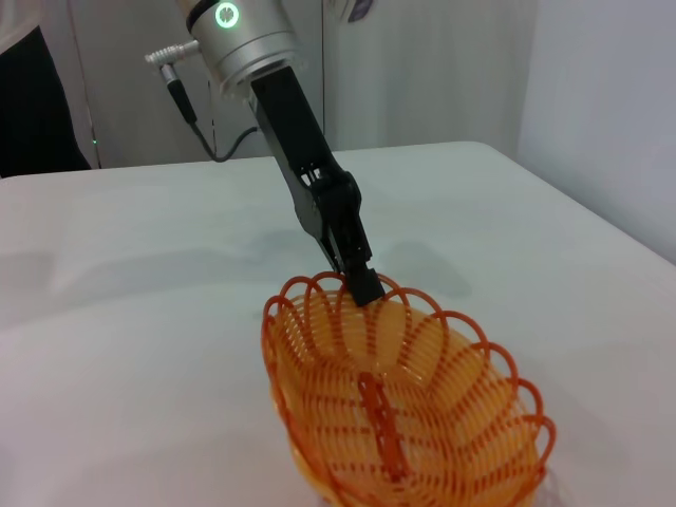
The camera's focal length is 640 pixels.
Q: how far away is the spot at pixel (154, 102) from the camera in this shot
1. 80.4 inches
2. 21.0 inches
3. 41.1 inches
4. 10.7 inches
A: 1
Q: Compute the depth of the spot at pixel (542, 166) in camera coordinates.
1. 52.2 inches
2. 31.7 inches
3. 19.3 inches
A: 2
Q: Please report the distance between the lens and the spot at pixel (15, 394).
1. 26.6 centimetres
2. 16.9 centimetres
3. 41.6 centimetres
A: 3
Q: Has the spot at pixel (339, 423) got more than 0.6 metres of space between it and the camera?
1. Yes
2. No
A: 2
